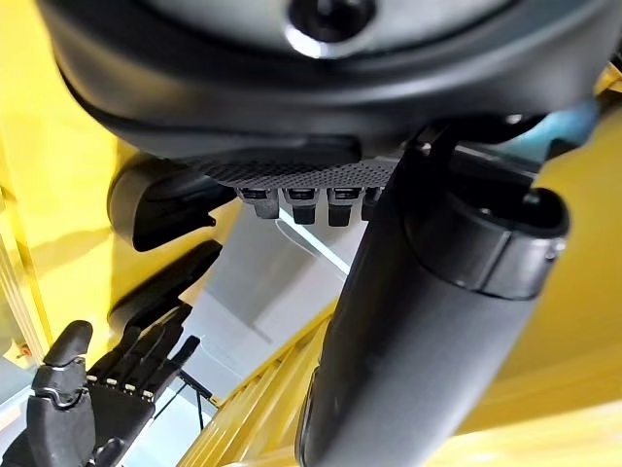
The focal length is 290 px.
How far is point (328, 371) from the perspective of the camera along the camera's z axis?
0.265ft

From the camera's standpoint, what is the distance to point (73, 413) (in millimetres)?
226

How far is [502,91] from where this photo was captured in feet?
0.149

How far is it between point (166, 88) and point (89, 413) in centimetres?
31.3

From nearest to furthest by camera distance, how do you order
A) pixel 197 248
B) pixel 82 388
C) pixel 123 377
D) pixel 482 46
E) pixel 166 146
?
pixel 482 46 → pixel 166 146 → pixel 82 388 → pixel 123 377 → pixel 197 248

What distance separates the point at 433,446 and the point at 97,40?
10.5 cm

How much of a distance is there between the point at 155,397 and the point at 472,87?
399mm

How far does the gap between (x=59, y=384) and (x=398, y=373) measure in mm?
262

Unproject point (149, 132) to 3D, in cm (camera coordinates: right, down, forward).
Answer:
(-3.6, -2.3, 6.0)

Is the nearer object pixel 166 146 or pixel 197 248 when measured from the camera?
pixel 166 146

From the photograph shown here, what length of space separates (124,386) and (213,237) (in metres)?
0.412

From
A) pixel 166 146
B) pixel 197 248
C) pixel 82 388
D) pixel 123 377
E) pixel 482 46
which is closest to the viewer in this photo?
pixel 482 46

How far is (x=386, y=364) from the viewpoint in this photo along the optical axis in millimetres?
63

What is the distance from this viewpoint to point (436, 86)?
45mm

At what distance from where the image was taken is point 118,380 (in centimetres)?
32.0

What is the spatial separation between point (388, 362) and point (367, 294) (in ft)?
0.048

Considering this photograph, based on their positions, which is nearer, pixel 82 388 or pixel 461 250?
pixel 461 250

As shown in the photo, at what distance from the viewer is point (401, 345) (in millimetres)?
60

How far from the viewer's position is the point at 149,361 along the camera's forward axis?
343 millimetres

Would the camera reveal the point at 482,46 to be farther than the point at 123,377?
No

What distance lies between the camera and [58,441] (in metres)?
0.216

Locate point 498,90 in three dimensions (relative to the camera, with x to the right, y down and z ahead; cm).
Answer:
(2.6, -2.4, 4.5)

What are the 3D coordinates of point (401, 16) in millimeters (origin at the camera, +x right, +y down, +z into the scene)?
(10, -31, 40)
